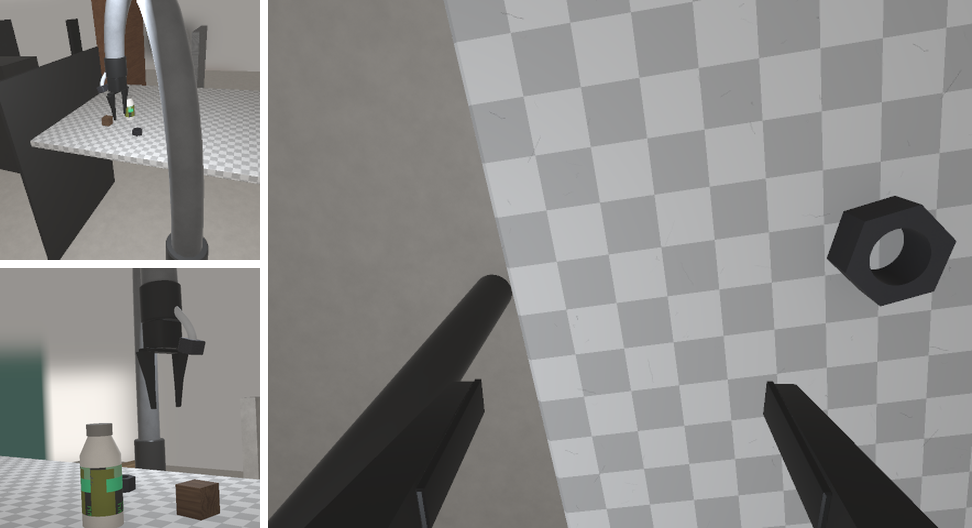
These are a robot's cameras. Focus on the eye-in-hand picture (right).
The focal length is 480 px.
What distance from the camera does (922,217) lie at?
18.9 cm

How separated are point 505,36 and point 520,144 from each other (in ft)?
0.136

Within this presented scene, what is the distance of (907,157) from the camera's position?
0.202 m

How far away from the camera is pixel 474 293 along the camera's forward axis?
40.35 inches

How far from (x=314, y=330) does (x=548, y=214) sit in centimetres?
123.7

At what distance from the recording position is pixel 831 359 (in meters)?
0.232

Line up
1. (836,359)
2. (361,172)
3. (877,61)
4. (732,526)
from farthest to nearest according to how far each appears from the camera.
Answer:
1. (361,172)
2. (732,526)
3. (836,359)
4. (877,61)

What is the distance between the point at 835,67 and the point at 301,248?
1255mm

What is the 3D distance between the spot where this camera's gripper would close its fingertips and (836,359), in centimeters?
17.0

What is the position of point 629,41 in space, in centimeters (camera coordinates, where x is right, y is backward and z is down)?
(0.4, -19.0, -8.9)

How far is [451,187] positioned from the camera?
1.074 m

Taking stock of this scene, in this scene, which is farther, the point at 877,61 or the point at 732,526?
the point at 732,526

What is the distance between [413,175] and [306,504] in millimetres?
748

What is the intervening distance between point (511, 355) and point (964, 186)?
1.116 metres

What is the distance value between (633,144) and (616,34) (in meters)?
0.042

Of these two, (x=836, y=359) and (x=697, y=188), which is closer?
(x=697, y=188)

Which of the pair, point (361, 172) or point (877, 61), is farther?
point (361, 172)

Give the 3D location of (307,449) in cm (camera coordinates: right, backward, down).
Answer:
(-85.2, -130.7, 50.7)

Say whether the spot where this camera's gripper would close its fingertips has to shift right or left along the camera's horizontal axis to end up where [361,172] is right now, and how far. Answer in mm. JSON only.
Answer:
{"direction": "left", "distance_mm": 577}

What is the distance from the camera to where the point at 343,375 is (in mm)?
1232

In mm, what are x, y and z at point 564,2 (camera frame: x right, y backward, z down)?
(-22, -186, -102)

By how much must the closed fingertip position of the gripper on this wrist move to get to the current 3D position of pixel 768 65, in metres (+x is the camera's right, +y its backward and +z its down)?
(0.059, -0.093, -0.107)

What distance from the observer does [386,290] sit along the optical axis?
115.6cm

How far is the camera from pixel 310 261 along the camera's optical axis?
3.728 ft

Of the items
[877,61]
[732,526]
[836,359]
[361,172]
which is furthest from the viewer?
[361,172]

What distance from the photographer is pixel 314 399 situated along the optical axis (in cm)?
125.6

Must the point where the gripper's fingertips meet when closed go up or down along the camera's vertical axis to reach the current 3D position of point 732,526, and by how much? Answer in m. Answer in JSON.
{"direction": "down", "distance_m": 0.118}
